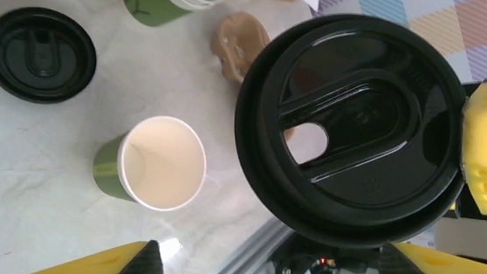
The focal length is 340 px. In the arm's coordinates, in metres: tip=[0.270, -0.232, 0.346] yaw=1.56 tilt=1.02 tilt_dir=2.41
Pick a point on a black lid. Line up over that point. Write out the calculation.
Black lid: at (44, 55)
Spot straight below the gripper: (5, 230)
Gap right in the image ≈ 0.003 m
Gap up in the image ≈ 0.167 m
Image right, in the arm's axes = (cos(yaw), sin(yaw)) = (cos(1.56), sin(1.56)) = (0.011, 1.000)
Image up, in the arm's axes = (-sin(yaw), cos(yaw)) = (-1.000, 0.011)
Move = gap right × image right + gap up × image up = 0.003 × (0.011, 1.000) + 0.167 × (-1.000, 0.011) = (-0.167, 0.005) m
New position = tip + move = (0.270, -0.232) + (-0.167, 0.005) = (0.103, -0.227) m
Length of the move = √((-0.167)² + 0.005²) = 0.167 m
Lined up before the move (within 0.02 m)? 0.167 ≥ 0.02, so no
